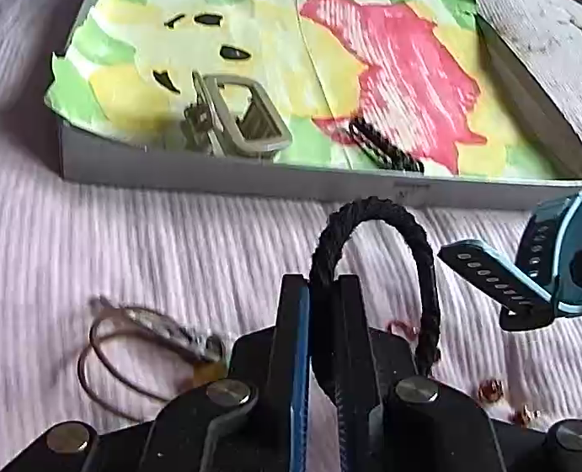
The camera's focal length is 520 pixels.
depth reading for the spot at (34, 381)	16.8 cm
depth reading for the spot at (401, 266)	26.4 cm
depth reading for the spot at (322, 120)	32.5 cm
